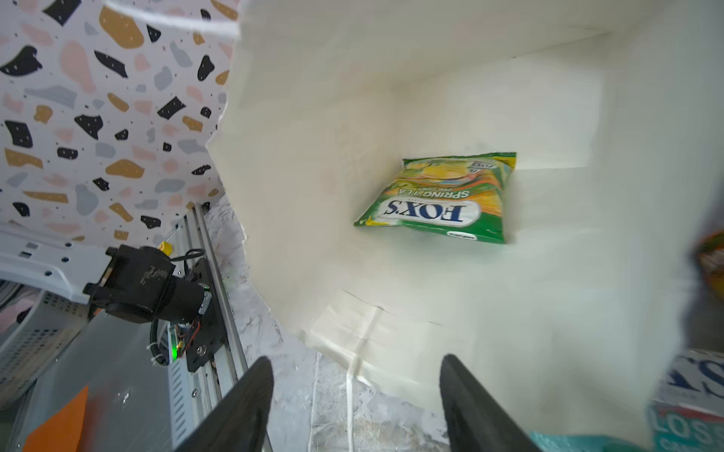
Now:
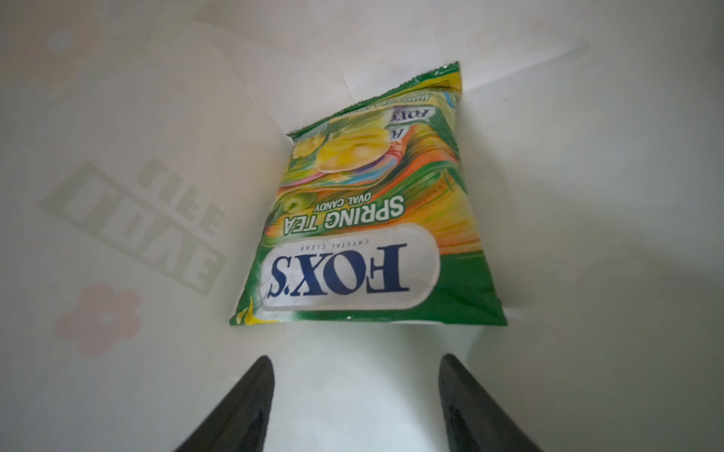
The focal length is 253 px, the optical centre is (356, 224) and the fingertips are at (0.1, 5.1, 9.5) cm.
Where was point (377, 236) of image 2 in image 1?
[451, 202]
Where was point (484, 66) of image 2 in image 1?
[531, 160]
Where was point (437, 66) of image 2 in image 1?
[504, 151]
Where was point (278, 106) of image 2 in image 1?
[407, 142]
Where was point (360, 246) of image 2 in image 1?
[441, 204]
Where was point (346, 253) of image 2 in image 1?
[434, 204]
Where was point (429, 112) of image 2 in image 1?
[493, 166]
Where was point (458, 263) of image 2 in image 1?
[489, 217]
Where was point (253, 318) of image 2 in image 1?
[372, 221]
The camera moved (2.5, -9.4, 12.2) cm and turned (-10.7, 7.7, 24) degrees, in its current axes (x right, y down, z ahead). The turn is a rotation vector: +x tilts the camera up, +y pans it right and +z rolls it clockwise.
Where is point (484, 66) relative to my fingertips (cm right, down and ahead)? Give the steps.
Same point in image 1: (531, 160)
Lens distortion: small, but non-square pixels can throw off triangulation
Depth by eye ~ 15.9 cm
Right of the camera ~ 8.1 cm
Down from the camera ~ -9.3 cm
Offset = (right, down, depth) - fingertips = (8.1, -9.3, 15.9) - (0.1, 5.1, 9.5) = (8.0, -14.4, 6.4) cm
Is that point where the fingertips would close? no
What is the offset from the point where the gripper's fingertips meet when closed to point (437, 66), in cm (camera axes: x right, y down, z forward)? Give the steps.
Same point in image 1: (504, 151)
Lens distortion: small, but non-square pixels can throw off triangulation
Depth by eye ~ 16.9 cm
Right of the camera ~ 5.4 cm
Down from the camera ~ -9.9 cm
Offset = (right, down, depth) - fingertips = (5.4, -9.9, 16.9) - (0.1, 5.1, 9.5) = (5.3, -15.0, 7.4) cm
Is that point where the fingertips would close? no
